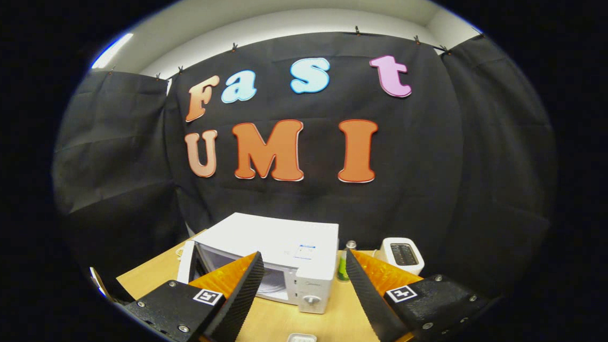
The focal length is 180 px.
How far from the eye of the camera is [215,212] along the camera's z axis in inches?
38.25

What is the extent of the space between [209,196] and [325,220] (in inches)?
28.60

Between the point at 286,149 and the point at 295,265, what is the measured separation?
55.6 cm

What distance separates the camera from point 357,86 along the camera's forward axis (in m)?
0.65

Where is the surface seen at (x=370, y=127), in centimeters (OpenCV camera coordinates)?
(28.9, -21.3, 67.5)

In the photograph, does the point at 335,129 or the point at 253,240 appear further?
the point at 335,129

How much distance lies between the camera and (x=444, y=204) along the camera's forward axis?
0.62 metres

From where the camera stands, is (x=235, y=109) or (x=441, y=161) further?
(x=235, y=109)

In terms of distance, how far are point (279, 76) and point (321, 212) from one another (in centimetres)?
78.3

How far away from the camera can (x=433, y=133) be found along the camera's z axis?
2.005 ft

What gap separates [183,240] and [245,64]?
1.51 metres

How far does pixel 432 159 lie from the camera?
62.8 centimetres

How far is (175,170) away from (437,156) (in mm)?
1652

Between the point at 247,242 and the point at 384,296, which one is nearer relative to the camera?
the point at 384,296

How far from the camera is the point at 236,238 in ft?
1.50

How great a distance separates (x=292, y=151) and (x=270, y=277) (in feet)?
1.94

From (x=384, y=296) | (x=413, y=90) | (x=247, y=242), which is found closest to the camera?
(x=384, y=296)

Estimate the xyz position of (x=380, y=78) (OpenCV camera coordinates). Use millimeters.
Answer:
(355, -496, 630)

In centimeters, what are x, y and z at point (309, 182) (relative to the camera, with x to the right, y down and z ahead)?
(2.5, 5.7, 76.6)

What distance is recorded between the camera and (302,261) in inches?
14.10

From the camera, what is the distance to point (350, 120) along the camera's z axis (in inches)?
26.99

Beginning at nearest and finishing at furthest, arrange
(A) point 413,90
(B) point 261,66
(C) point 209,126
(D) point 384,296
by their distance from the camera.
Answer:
(D) point 384,296
(A) point 413,90
(B) point 261,66
(C) point 209,126

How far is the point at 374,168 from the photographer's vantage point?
2.314 feet
